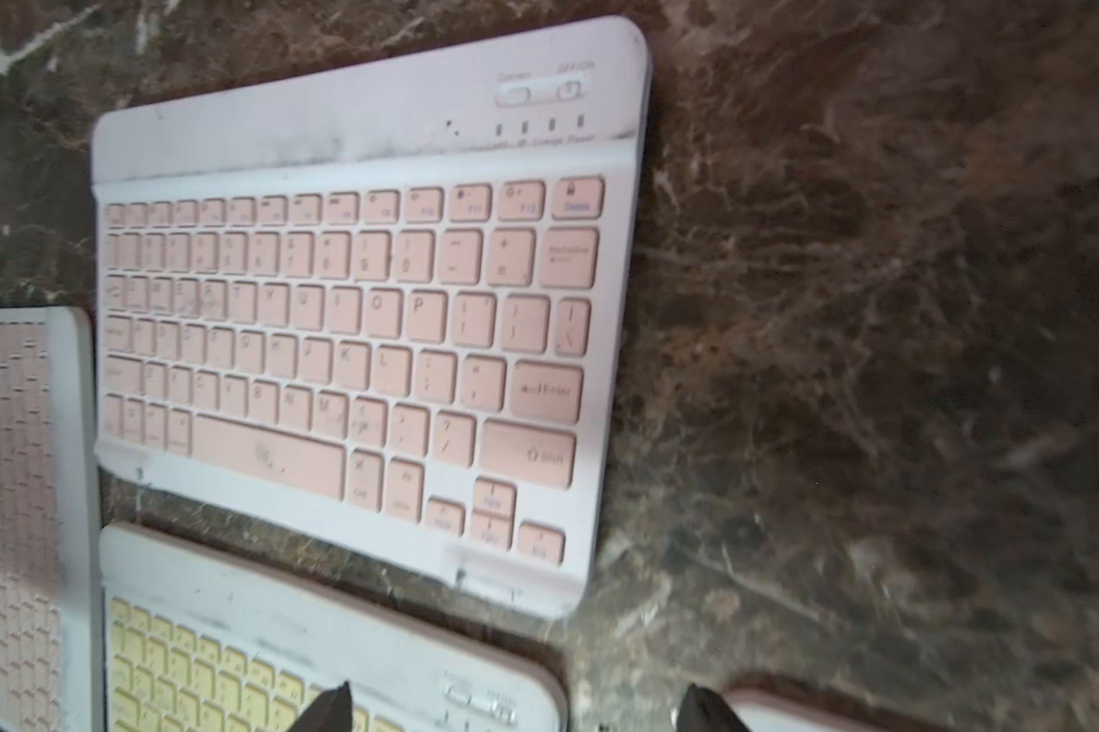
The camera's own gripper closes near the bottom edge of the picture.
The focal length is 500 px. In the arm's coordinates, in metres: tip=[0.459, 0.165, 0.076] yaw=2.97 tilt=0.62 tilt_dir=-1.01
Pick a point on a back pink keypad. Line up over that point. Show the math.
Back pink keypad: at (359, 329)
Spot straight below the gripper: (602, 605)
Error right in the picture ~ -0.081 m
Error up in the picture ~ 0.080 m
Picture right, in the arm's axes = (cos(yaw), sin(yaw)) = (cos(2.97), sin(2.97)) = (-0.985, 0.171)
Picture up, in the arm's axes = (-sin(yaw), cos(yaw)) = (-0.171, -0.985)
Move = error right * picture right + error up * picture up = -0.081 * (-0.985, 0.171) + 0.080 * (-0.171, -0.985) = (0.066, -0.093) m
Goal = tip + move = (0.459, 0.165) + (0.066, -0.093) = (0.525, 0.072) m
Length of the move = sqrt(0.066**2 + (-0.093)**2) = 0.114 m
Lined up already (within 0.02 m)? 0.114 >= 0.02, so no
